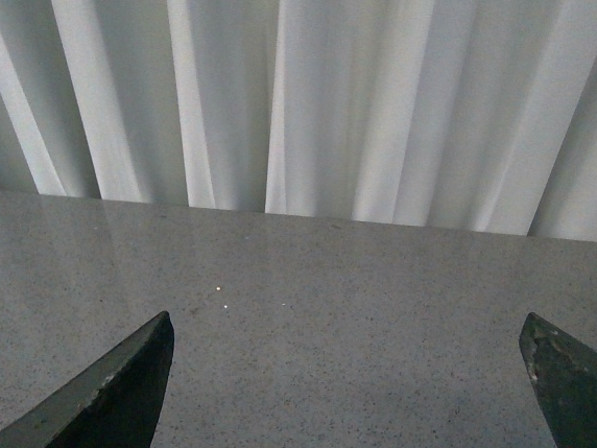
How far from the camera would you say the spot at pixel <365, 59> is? 0.588 m
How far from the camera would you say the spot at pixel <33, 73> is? 0.628 m
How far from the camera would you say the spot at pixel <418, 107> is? 0.581 m
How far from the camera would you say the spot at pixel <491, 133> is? 0.606 m
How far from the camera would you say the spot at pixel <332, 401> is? 0.385 m
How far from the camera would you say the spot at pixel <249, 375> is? 0.410 m
